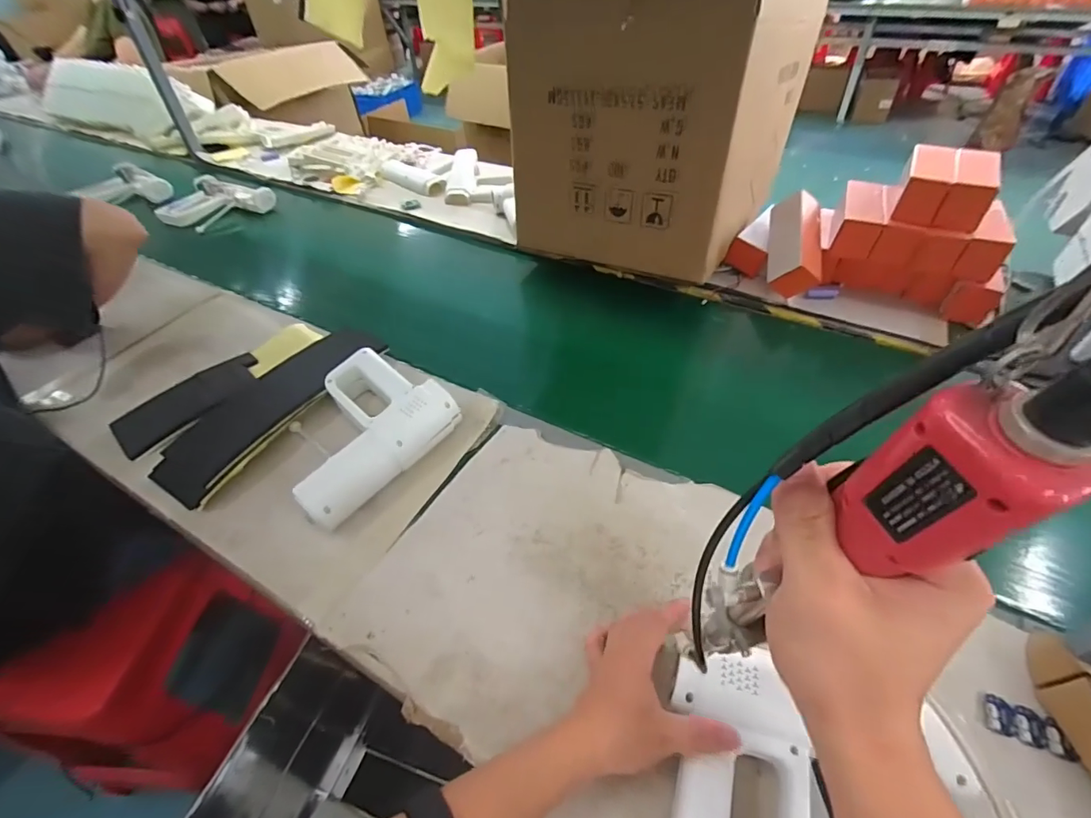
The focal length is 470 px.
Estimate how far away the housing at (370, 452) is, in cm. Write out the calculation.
Endpoints: (295, 499), (438, 382)
True span ~ 23.9 cm
Span in pixels = sqrt((438 - 295)**2 + (499 - 382)**2) = 185 px
Distance = focal length * true span / span in pixels = 470 * 23.9 / 185 = 60.7 cm
